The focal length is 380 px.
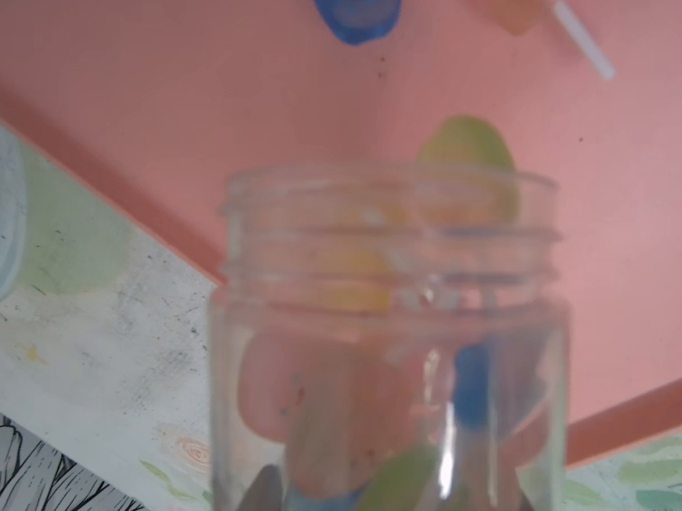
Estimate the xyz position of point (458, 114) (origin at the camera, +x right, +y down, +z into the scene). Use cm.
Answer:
(3.5, -3.9, 11.1)

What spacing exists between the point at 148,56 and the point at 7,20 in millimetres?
55

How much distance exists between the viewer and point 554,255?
121mm

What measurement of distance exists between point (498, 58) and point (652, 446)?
0.565 feet

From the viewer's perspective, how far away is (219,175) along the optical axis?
0.15 meters

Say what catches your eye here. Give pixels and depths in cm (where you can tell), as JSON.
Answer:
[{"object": "clear open jar", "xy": [391, 357]}, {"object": "pink tray", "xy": [147, 92], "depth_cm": 14.5}]

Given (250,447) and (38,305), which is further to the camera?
(38,305)

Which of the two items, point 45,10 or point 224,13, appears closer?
point 224,13

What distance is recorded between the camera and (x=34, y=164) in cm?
19.1

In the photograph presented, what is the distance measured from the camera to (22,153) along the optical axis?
190 millimetres

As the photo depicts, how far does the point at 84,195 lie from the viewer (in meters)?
0.19

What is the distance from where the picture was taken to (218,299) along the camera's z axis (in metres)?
0.19

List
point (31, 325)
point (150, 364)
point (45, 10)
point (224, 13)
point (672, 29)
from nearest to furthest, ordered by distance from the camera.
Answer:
point (672, 29) → point (224, 13) → point (45, 10) → point (150, 364) → point (31, 325)

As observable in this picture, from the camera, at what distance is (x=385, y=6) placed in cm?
10.3

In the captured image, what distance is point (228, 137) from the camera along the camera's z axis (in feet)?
0.47

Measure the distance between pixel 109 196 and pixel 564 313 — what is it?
0.20m

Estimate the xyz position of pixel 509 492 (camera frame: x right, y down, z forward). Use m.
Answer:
(0.039, 0.051, 0.081)
